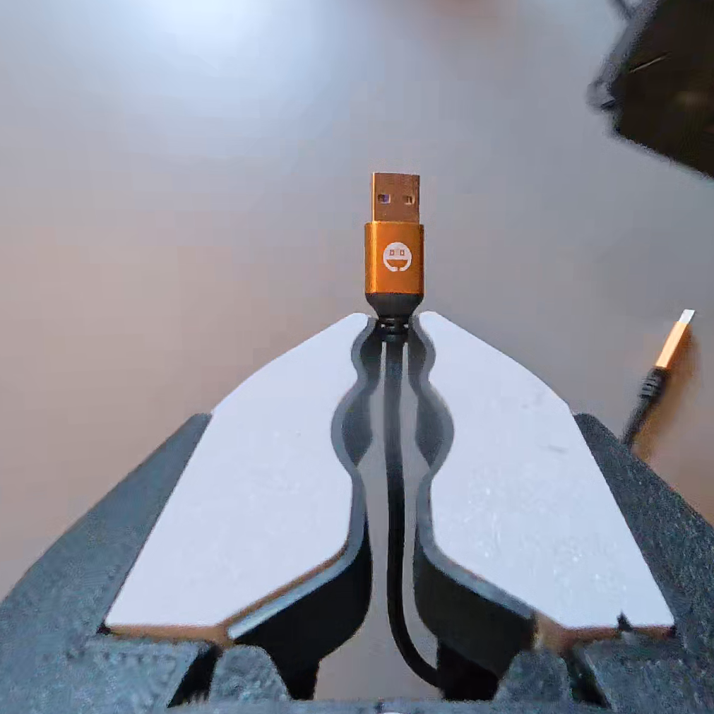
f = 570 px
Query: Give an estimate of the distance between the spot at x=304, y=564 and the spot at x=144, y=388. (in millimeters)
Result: Approx. 154 millimeters.
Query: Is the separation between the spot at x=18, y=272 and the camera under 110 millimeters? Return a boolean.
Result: False
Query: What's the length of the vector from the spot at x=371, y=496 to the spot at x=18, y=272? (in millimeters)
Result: Approx. 150 millimeters.
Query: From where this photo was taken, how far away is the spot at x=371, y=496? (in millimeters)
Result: Approx. 204 millimeters.
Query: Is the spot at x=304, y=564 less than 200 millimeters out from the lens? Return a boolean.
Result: True
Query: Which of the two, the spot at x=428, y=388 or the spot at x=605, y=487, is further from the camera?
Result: The spot at x=428, y=388.
